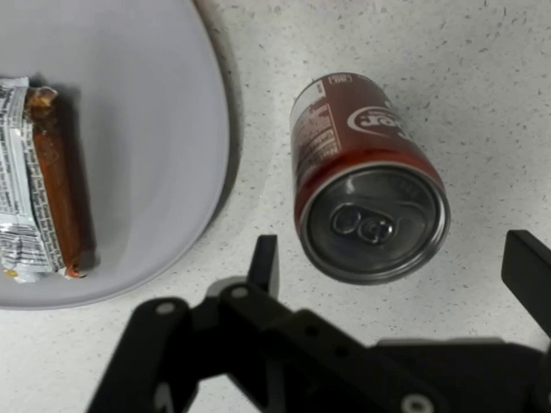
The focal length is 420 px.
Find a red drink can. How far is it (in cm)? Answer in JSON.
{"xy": [351, 135], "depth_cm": 15.2}
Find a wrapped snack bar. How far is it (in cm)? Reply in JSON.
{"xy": [10, 183], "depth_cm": 20.9}
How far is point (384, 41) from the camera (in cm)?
21.5
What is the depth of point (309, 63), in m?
0.218
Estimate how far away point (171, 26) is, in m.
0.195
